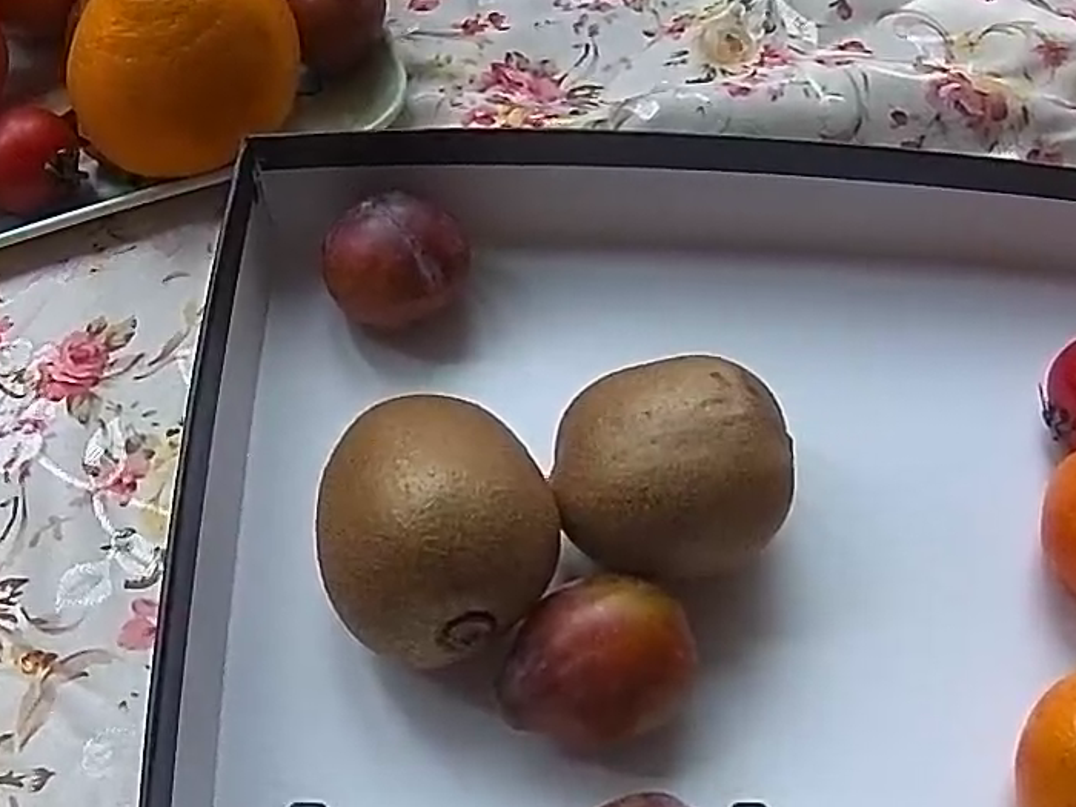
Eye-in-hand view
Question: What depth would a depth sensor at the camera report for the kiwi at 434,508, in cm? Round it.
Answer: Approximately 23 cm.

Question: Set the gripper width for the kiwi at 434,508: how wide is it, in cm? Round it.
Answer: Approximately 5 cm.

Question: How far does the camera sit from the black-rimmed white box, in cm? Round it.
Answer: Approximately 31 cm.

